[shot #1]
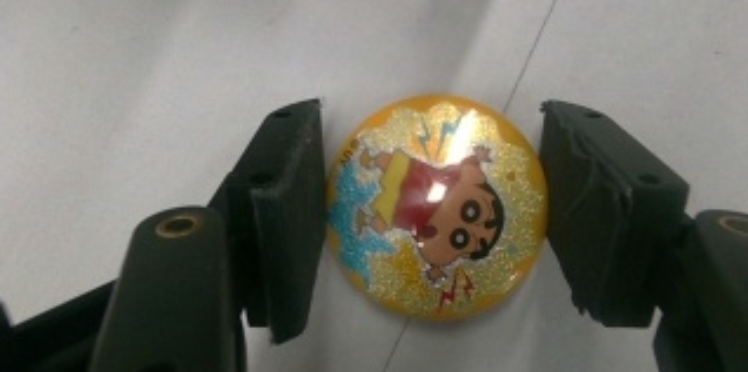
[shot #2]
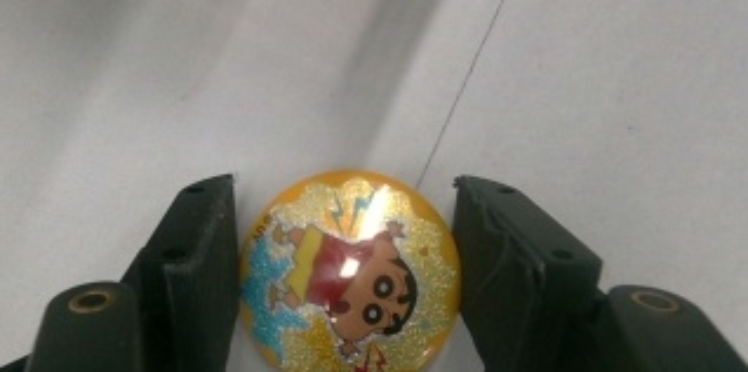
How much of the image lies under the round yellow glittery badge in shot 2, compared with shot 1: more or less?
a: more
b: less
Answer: b
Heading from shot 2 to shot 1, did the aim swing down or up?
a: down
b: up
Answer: a
